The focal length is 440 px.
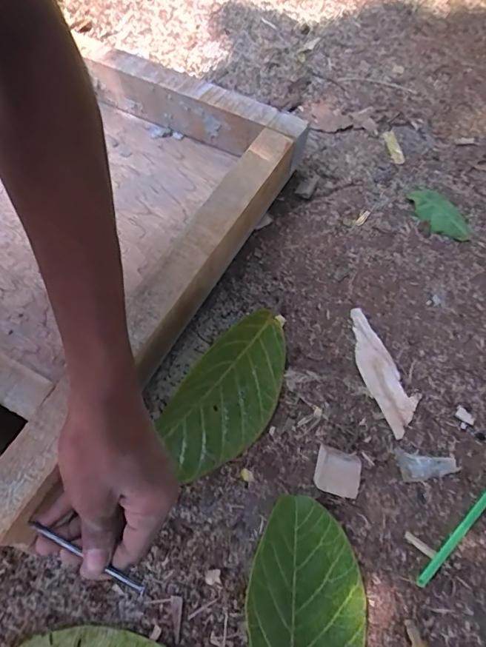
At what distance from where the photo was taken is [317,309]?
0.475 m

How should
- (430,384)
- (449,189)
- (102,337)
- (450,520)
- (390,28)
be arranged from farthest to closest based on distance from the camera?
1. (390,28)
2. (449,189)
3. (430,384)
4. (450,520)
5. (102,337)

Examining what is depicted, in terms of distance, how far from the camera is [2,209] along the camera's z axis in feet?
1.604

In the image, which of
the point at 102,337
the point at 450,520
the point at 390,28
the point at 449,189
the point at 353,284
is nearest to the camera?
the point at 102,337

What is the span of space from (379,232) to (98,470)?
40.0 cm

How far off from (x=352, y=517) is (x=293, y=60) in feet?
2.012

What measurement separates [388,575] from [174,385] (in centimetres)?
25.2

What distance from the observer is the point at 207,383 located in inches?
15.87

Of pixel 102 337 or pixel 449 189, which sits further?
pixel 449 189

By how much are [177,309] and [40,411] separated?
0.454 feet

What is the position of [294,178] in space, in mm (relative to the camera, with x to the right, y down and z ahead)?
(63, -177, 541)

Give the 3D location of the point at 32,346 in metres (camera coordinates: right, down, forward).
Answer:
(-0.199, 0.022, 0.418)

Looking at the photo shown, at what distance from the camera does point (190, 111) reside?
525 millimetres

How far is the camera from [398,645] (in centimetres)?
35.4

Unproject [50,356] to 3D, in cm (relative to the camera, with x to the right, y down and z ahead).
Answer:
(-17.9, 3.1, 41.4)

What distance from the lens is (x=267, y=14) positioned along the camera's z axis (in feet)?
2.296

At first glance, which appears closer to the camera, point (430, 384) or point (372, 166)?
point (430, 384)

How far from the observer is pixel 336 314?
0.473 metres

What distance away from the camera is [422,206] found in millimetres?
523

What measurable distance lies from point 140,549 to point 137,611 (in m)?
0.110

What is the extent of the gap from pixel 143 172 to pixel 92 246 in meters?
0.282

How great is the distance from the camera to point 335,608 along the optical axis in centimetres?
36.2

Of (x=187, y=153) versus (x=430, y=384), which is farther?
(x=187, y=153)
